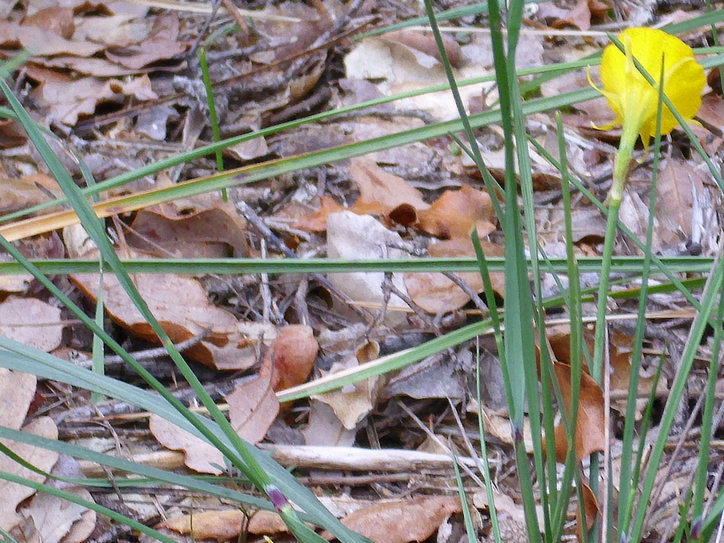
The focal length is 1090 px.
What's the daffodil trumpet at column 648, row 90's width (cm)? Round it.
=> 3 cm.
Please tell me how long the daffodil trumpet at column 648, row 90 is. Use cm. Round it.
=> 4 cm.
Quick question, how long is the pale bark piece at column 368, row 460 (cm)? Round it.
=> 7 cm.
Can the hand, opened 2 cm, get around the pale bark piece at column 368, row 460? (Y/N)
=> Y.
